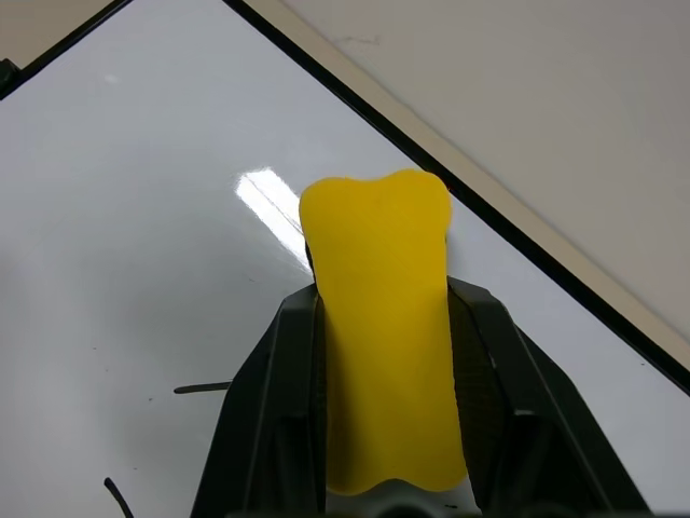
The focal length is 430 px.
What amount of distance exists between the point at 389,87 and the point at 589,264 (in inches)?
3.18

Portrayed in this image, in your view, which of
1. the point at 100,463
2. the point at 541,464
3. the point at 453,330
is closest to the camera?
the point at 541,464

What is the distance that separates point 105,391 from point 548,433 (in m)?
0.109

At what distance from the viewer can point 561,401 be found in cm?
6.4

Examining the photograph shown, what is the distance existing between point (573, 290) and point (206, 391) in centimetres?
10.2

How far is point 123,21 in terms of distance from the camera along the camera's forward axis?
0.483ft

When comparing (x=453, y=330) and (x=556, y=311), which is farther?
(x=556, y=311)

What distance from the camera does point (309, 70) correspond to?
0.136 meters

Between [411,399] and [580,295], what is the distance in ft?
0.201

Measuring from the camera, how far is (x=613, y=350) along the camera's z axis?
10.9cm

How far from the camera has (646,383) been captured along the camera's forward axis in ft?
0.348

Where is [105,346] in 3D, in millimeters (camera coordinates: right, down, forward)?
(-66, 25, 118)

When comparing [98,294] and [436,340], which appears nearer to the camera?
[436,340]

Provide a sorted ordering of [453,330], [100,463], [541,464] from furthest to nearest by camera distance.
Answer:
1. [100,463]
2. [453,330]
3. [541,464]

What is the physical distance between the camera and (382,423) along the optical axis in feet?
0.278

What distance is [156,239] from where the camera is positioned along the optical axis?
126mm

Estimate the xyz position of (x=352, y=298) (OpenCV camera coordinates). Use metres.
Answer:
(0.002, 0.008, 0.089)

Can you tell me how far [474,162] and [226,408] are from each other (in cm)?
10.1

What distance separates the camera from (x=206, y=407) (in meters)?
0.111

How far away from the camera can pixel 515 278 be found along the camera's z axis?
0.115 m

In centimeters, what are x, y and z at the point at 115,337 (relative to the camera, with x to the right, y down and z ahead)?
(-6.3, 2.2, 11.9)

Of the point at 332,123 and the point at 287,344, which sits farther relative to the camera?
the point at 332,123

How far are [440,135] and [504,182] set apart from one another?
2.4 centimetres
